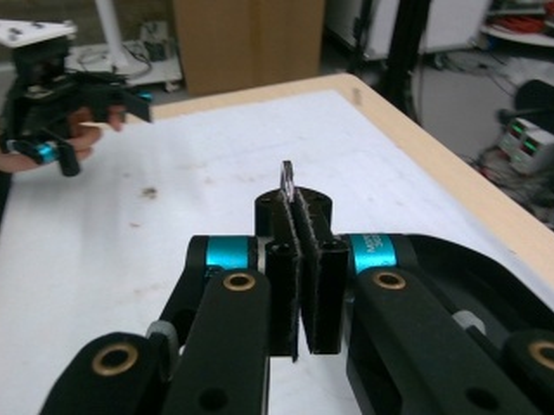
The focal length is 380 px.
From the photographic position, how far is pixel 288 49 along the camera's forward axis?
210.6 centimetres

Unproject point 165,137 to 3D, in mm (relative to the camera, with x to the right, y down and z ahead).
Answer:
(-166, -104, 548)

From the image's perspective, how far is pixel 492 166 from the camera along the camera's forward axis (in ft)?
5.51

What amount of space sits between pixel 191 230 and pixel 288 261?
342 millimetres

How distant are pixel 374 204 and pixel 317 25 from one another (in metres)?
1.91

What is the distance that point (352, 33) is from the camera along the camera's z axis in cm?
230.9

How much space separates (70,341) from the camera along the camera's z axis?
311mm

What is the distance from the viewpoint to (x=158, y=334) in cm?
6.4

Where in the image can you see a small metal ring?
[286,178]

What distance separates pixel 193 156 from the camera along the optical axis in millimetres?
513

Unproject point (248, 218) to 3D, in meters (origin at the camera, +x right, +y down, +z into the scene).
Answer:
(-0.033, 0.013, 0.424)

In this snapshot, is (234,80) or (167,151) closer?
(167,151)

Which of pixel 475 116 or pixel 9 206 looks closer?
pixel 9 206

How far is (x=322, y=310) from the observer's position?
0.274 ft

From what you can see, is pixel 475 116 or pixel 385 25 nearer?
pixel 385 25

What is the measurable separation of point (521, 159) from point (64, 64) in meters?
1.76

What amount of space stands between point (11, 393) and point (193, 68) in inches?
76.90

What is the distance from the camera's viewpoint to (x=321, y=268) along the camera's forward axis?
80 mm
